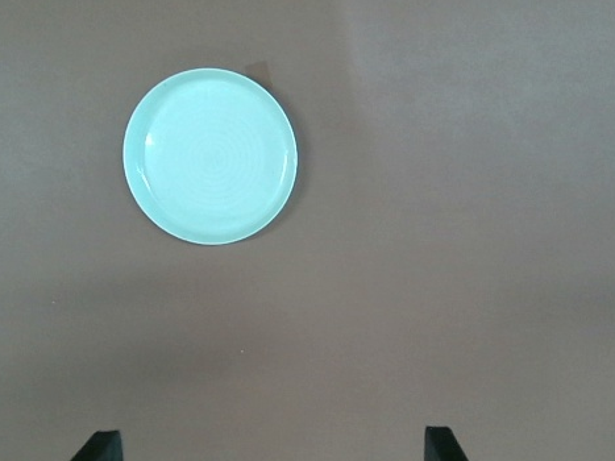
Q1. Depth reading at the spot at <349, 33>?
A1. 21.4 in or so.

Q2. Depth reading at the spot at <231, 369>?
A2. 23.2 in or so.

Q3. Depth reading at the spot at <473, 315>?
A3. 22.8 in or so.

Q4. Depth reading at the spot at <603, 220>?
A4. 22.2 in or so.

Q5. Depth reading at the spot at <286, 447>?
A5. 23.6 in or so.

